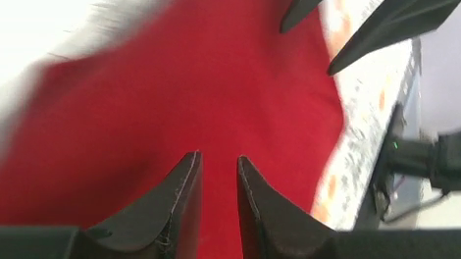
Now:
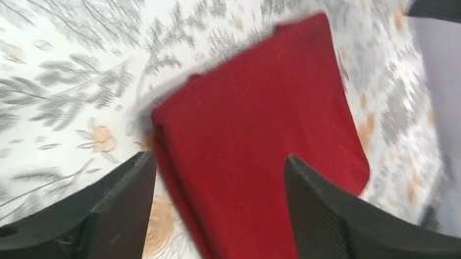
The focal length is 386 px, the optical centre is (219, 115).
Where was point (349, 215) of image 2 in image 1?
on the gripper
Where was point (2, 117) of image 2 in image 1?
out of view
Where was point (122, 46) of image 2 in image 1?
out of view
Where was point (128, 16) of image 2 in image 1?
out of view
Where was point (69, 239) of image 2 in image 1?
on the gripper
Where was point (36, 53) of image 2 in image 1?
out of view
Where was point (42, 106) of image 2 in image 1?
out of view
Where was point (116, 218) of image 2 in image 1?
on the gripper
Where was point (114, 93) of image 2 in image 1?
out of view
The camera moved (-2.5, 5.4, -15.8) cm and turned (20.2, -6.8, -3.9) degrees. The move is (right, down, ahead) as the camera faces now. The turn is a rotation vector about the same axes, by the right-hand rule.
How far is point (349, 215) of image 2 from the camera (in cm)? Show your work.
In image 1: it moves with the camera, so can't triangulate
Estimated depth: about 8.6 cm
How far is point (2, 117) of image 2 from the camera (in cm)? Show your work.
In image 1: out of view, so can't triangulate
Estimated depth: about 19.3 cm
